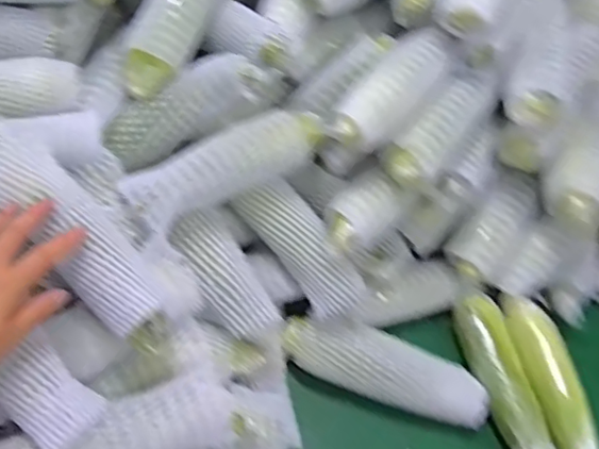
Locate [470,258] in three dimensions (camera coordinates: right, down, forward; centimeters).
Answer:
(20.3, 3.8, 77.3)

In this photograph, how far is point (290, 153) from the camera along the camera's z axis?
2.168 ft

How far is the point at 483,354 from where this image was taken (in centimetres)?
74.2

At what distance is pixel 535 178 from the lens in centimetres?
76.2

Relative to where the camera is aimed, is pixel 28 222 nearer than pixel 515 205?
Yes

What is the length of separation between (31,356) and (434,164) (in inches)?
17.51

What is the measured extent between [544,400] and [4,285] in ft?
1.876

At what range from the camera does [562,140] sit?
2.397 feet

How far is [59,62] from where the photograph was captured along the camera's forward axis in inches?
23.82

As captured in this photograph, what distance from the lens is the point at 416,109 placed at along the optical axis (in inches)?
26.17

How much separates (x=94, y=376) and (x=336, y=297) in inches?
11.04

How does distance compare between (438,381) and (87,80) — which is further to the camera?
(438,381)

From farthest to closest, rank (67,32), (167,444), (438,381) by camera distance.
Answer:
(438,381) → (67,32) → (167,444)

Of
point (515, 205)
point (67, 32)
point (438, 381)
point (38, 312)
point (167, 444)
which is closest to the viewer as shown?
point (38, 312)

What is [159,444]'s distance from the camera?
1.687 ft

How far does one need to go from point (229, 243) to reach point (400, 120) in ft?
0.749

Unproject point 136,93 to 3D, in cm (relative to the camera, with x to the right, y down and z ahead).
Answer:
(-18.1, -14.6, 63.9)

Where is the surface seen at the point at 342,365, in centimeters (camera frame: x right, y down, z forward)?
(4.4, 15.9, 71.9)

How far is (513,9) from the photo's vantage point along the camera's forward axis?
705 mm

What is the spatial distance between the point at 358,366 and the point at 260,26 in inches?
15.93

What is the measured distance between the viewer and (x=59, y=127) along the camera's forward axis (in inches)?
22.38

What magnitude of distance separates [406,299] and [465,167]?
180 mm

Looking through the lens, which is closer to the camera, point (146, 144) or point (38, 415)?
point (38, 415)
